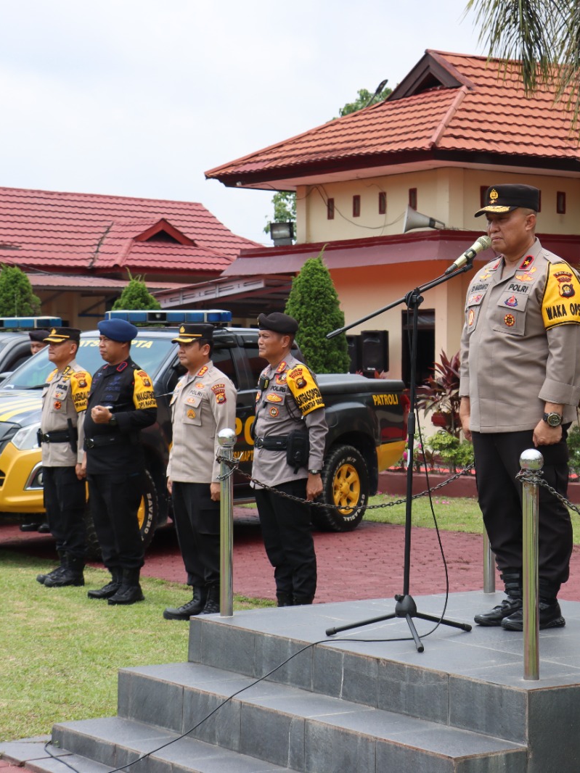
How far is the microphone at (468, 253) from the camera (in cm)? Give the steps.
Edge pixels: (447, 273), (488, 235)
Actual size parallel to the image plane ≈ 25.1 cm
Size in the image = √((488 − 447)² + (273 − 235)²) = 56 px
Focal length ≈ 1370 px
Depth = focal length × actual size / size in the image = 1370 × 25.1 / 56 = 614.1 cm
